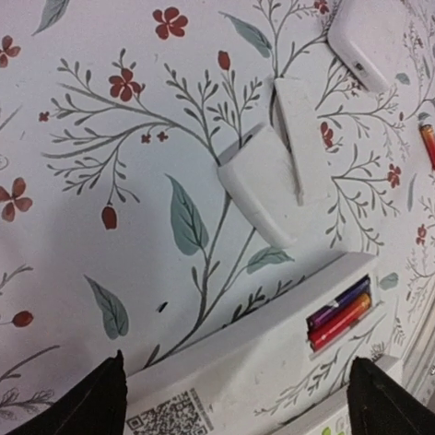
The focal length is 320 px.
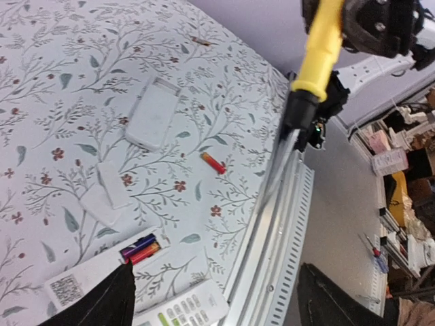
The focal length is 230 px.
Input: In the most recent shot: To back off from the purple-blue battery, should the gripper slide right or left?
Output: Right
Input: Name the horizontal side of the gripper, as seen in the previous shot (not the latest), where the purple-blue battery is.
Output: Right
